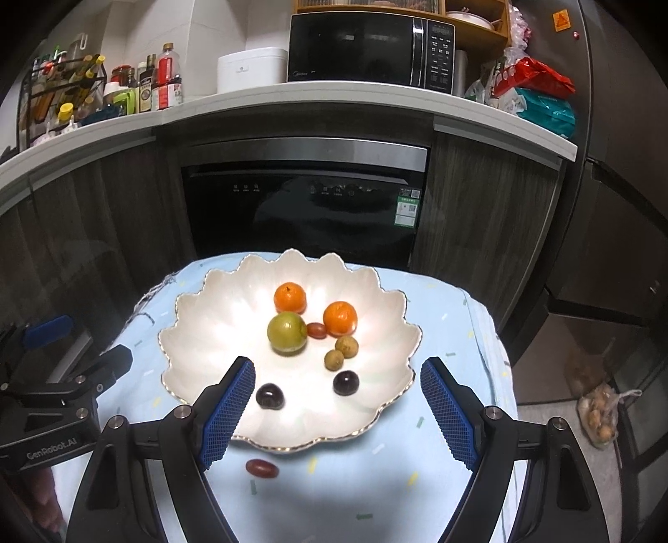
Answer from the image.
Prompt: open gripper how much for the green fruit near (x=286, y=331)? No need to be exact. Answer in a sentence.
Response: I'd estimate 5 centimetres.

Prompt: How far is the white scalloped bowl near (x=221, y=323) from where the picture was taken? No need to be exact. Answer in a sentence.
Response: The depth is 32 centimetres.

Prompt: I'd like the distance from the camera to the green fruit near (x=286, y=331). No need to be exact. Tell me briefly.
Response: Maybe 28 centimetres.

